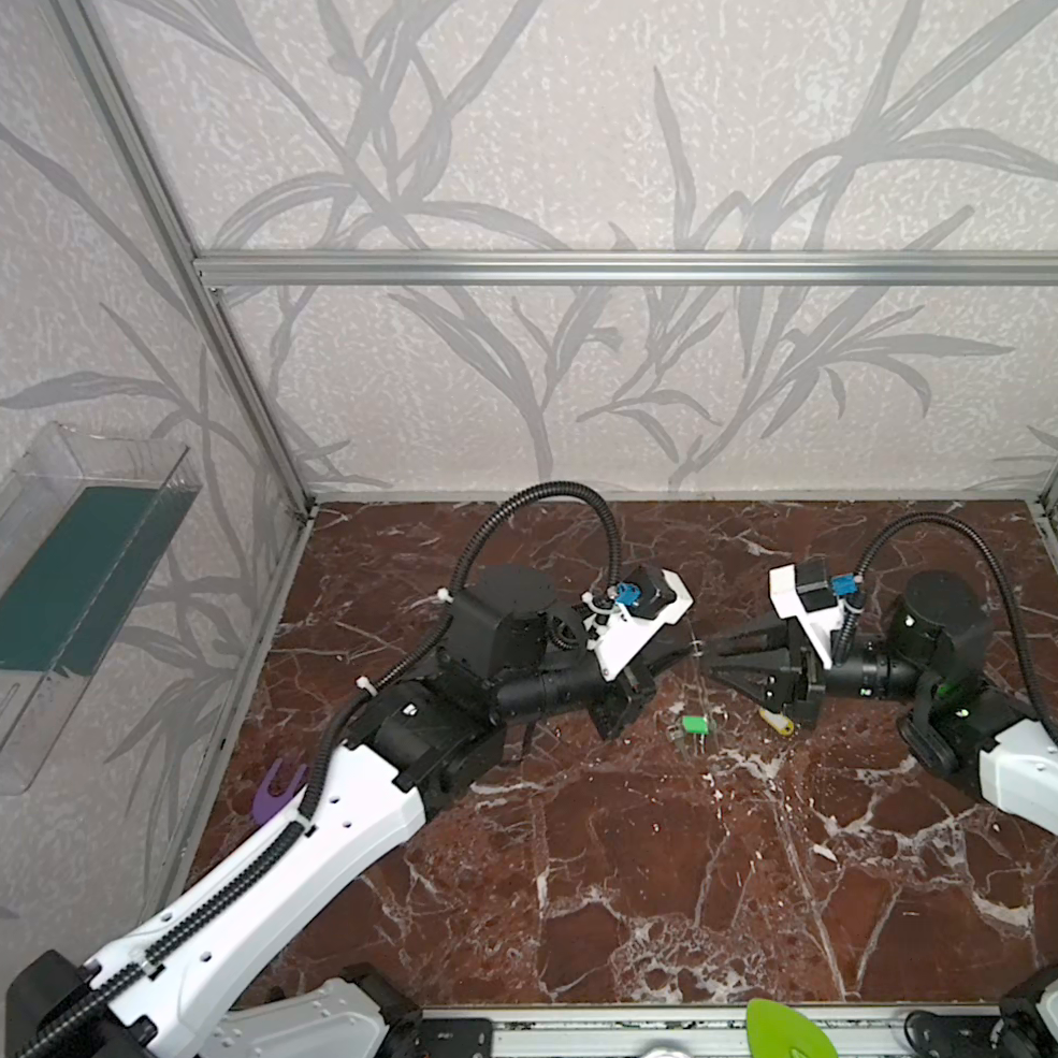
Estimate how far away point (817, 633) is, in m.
0.638
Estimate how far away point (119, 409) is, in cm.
86.4
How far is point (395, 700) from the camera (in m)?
0.534
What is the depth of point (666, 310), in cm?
103.5
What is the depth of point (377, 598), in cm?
112.0
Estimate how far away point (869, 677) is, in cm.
66.0
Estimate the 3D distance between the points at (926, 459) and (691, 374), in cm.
41.0
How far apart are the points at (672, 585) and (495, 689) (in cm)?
15.2
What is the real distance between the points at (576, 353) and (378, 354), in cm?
27.0
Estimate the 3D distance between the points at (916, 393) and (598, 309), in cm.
47.8
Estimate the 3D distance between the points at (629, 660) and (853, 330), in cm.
66.8
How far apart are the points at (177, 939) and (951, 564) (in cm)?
104.0
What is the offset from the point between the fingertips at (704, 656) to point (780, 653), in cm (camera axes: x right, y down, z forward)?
6.0, -0.7, -4.1
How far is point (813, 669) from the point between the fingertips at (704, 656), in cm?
9.8
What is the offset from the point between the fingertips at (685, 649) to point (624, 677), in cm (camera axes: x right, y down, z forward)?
-5.2, 1.3, -8.4
